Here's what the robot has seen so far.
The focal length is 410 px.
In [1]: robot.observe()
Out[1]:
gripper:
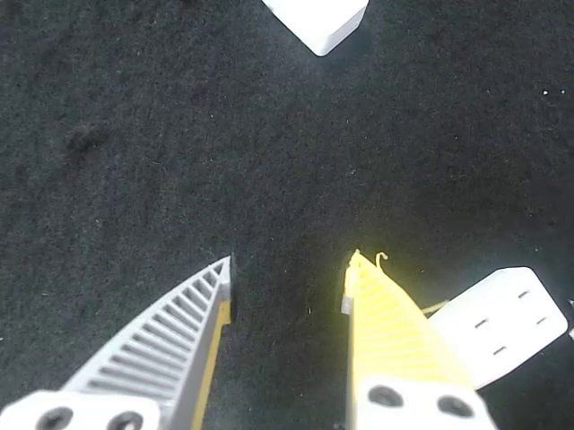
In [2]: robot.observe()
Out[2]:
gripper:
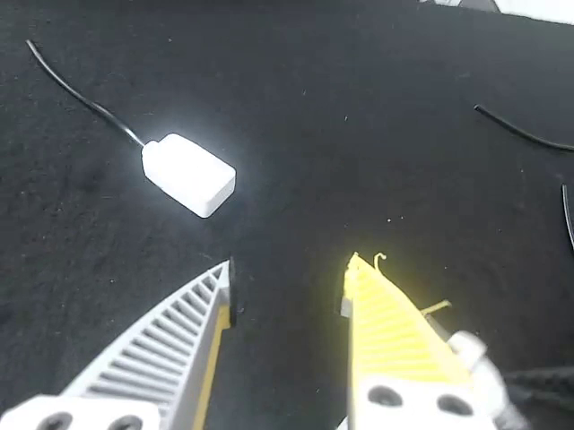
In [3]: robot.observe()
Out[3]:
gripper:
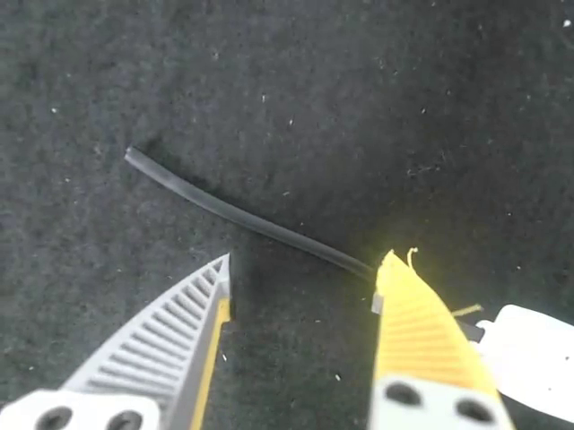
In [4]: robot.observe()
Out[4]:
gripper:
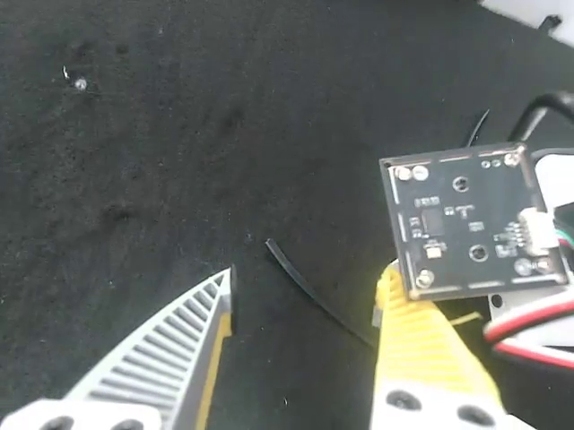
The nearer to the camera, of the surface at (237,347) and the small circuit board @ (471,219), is the small circuit board @ (471,219).
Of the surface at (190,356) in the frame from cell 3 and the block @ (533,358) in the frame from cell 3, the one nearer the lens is the surface at (190,356) in the frame from cell 3.
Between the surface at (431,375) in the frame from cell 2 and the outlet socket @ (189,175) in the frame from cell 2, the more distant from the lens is the outlet socket @ (189,175) in the frame from cell 2.
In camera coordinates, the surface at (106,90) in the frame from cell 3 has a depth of 4.8 in.
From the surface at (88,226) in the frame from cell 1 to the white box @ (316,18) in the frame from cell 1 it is 5.2 in.
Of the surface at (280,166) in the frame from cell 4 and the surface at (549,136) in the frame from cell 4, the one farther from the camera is the surface at (549,136) in the frame from cell 4.
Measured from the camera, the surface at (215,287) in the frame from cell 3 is 4.3 in away.
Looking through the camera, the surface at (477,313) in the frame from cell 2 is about 9.0 in away.
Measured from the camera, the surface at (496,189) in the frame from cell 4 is 4.2 in away.
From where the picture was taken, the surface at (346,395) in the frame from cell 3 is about 5.9 in away.
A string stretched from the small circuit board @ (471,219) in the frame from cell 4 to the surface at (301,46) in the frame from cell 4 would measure 8.9 in.
